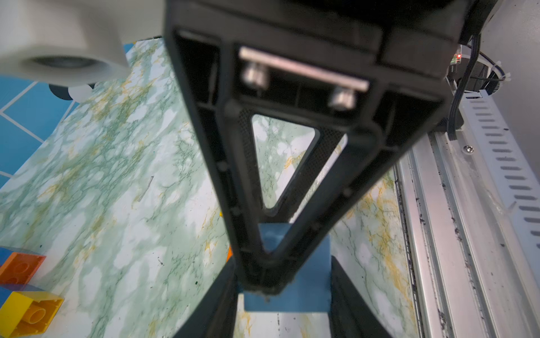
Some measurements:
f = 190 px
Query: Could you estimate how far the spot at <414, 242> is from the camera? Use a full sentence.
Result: Looking through the camera, the spot at <414, 242> is about 19.3 cm away.
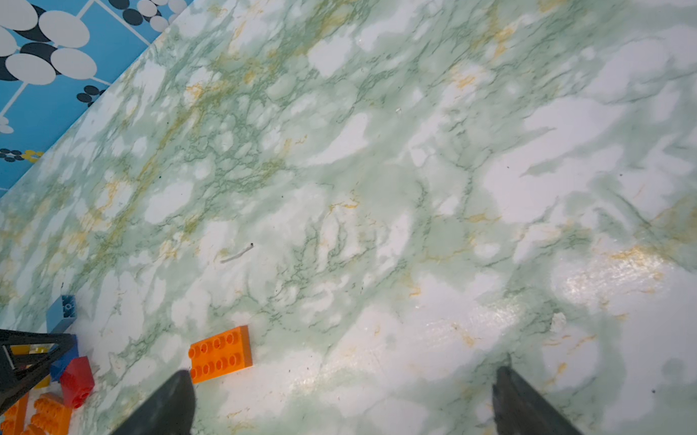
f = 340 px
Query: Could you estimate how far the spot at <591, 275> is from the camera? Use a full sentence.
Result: Looking through the camera, the spot at <591, 275> is about 19.8 cm away.
